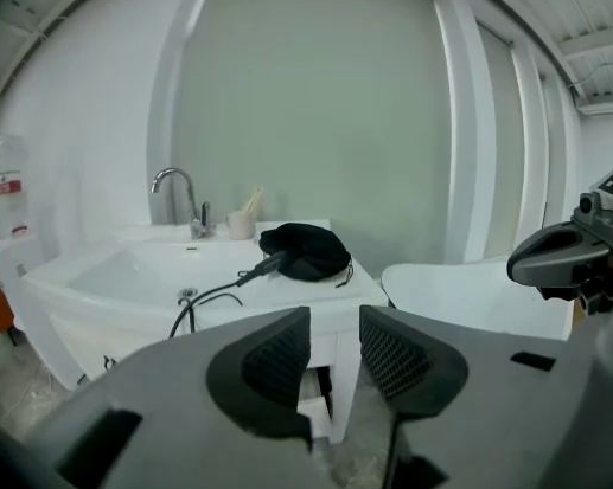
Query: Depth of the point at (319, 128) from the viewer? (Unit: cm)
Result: 69.9 cm
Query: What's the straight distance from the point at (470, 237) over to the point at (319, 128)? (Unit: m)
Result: 0.997 m
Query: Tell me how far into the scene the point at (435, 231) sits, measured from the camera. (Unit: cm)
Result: 91.4 cm
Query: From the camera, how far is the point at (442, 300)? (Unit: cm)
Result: 58.9 cm
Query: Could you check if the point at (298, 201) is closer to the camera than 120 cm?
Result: yep
